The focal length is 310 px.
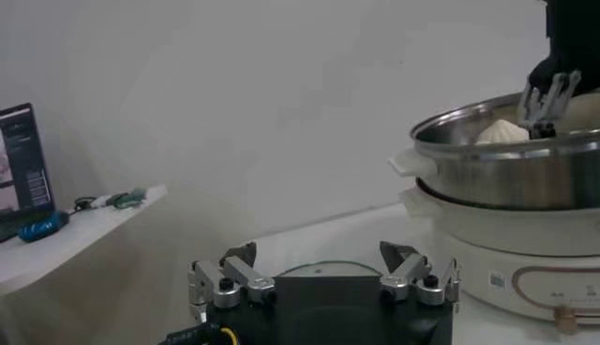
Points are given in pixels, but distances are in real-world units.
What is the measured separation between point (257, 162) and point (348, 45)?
1.119ft

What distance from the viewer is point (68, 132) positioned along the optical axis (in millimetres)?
782

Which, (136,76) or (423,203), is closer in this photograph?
(423,203)

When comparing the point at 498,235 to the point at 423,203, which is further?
the point at 423,203

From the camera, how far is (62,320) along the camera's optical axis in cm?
93.1

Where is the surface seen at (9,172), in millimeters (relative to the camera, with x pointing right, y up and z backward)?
(-640, 10, -676)

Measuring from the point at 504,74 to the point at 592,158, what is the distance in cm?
48.3

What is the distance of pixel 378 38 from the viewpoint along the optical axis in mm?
668

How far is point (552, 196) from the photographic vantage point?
0.294m

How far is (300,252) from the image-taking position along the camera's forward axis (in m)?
0.665

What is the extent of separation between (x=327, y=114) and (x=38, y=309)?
1.035m

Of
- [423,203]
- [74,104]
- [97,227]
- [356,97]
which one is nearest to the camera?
[423,203]

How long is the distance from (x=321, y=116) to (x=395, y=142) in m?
0.185

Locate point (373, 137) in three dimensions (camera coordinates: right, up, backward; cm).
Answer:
(17.3, 9.4, -72.8)

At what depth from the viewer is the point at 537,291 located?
334 mm

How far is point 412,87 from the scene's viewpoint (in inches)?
27.16

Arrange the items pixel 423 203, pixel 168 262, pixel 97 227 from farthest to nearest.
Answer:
1. pixel 168 262
2. pixel 97 227
3. pixel 423 203

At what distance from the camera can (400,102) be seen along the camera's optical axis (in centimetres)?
70.1

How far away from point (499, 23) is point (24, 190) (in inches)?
42.43

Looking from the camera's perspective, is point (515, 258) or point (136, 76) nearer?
point (515, 258)

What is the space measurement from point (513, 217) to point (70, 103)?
93.4cm

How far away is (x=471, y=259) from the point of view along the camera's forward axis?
38.1 centimetres

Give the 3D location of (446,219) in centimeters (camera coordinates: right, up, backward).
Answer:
(18.3, -5.3, -38.5)
